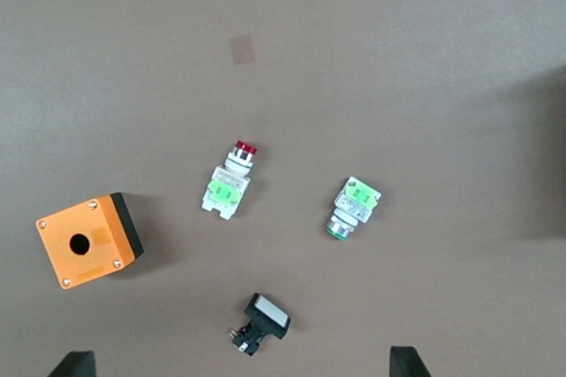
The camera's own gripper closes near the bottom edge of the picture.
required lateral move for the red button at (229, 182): left
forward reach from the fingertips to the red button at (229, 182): 36.2 cm
